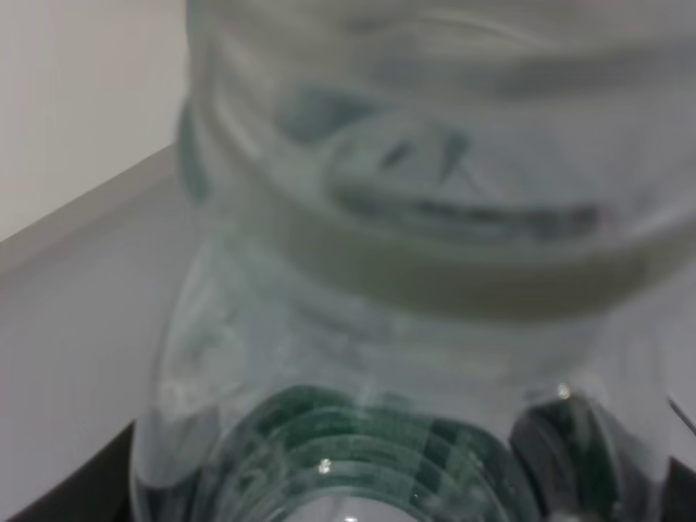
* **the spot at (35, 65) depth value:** 0.21 m.
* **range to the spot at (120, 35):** 0.23 m.
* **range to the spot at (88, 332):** 0.31 m.
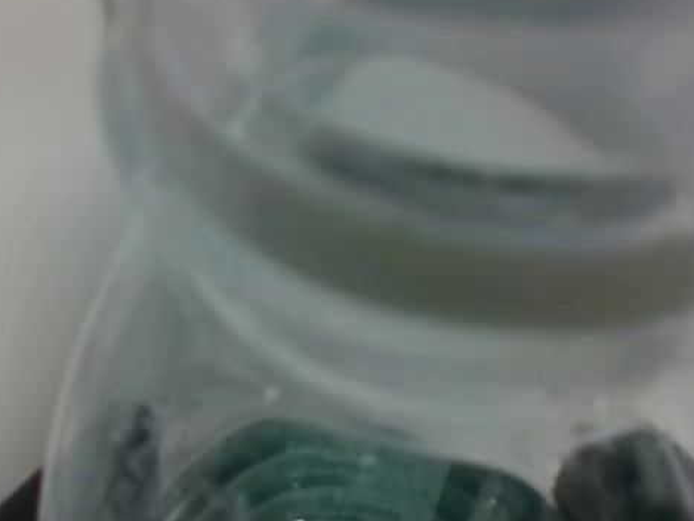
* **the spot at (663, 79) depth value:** 0.30 m.
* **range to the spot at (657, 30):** 0.30 m.
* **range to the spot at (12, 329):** 0.21 m.
